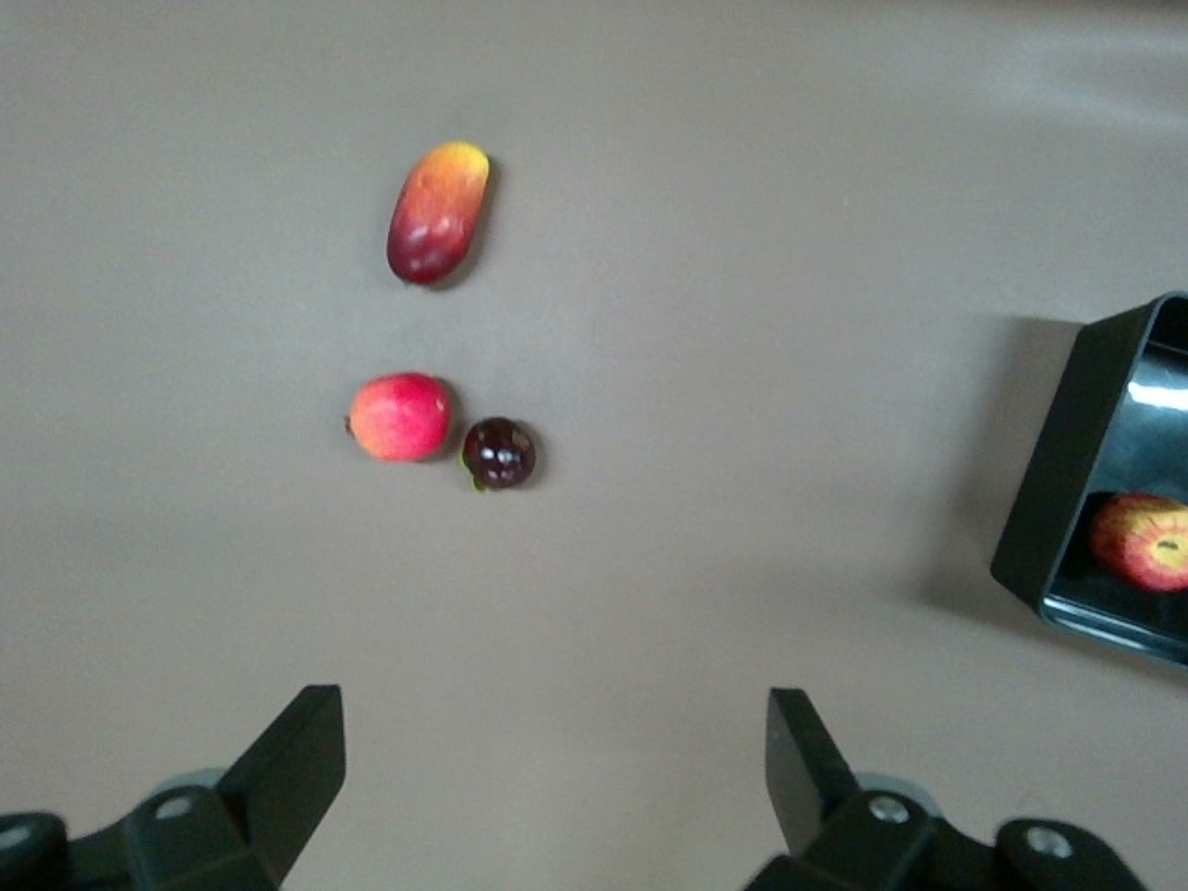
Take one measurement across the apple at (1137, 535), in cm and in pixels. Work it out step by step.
Real size ≈ 6.8 cm
Edge pixels: (1137, 494), (1137, 585)
Size in pixels = 585 − 494 = 91 px
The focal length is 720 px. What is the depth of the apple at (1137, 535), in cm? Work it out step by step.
Depth = focal length × real size ÷ size in pixels = 720 × 6.8 ÷ 91 = 53.8 cm
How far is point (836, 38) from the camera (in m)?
0.580
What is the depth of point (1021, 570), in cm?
54.5
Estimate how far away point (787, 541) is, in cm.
61.2
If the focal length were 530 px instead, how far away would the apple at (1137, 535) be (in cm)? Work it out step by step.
Depth = focal length × real size ÷ size in pixels = 530 × 6.8 ÷ 91 = 39.6 cm
